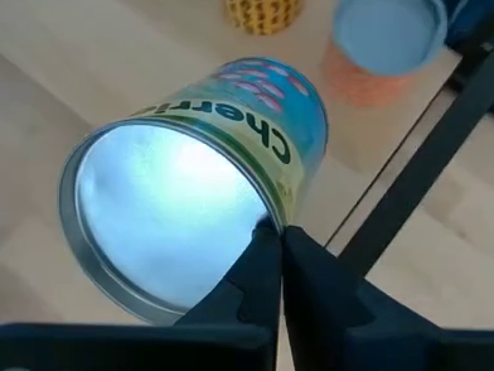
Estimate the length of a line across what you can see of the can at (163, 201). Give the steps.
Physical size ≈ 11.3 cm
Edges: (85, 269), (306, 79)
Size in pixels = √((306 - 85)² + (269 - 79)²) = 291 px
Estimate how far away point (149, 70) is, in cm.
30.8
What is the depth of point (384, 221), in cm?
13.9
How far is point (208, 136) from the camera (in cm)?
10.8
